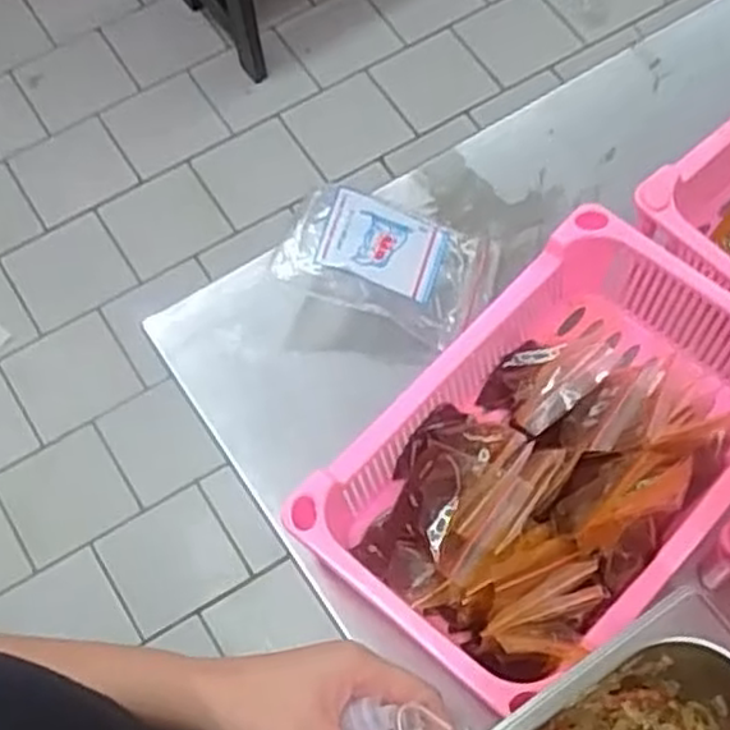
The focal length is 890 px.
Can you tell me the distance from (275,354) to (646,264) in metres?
0.266

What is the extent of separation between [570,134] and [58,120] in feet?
4.881

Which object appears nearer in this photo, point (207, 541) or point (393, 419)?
point (393, 419)

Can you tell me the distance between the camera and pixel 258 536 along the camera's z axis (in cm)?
150.8

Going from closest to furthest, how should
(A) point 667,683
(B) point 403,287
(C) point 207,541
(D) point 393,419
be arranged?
(A) point 667,683 < (D) point 393,419 < (B) point 403,287 < (C) point 207,541

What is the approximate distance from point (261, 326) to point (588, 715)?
0.355 meters

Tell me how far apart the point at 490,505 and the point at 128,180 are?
1.525 metres

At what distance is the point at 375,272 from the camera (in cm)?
63.7

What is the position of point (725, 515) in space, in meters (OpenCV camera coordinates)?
(0.214, 0.090, 0.509)

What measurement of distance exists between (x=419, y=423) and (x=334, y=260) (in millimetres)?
132

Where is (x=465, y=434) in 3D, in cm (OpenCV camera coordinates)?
(6.6, 4.7, 56.7)

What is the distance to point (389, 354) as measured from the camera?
64.8cm

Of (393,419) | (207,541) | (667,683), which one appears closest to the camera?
(667,683)

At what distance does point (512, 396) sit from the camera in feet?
1.955

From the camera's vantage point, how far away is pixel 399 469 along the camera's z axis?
0.581m

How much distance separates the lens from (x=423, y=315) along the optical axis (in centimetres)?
63.3

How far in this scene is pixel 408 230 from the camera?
0.653m

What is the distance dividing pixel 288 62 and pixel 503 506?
165.1 centimetres

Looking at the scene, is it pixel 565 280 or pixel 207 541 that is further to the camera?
pixel 207 541

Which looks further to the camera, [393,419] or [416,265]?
[416,265]

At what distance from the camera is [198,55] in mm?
1996

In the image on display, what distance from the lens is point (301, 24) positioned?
6.620 feet

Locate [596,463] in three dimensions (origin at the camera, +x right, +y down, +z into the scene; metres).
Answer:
(0.145, 0.063, 0.545)
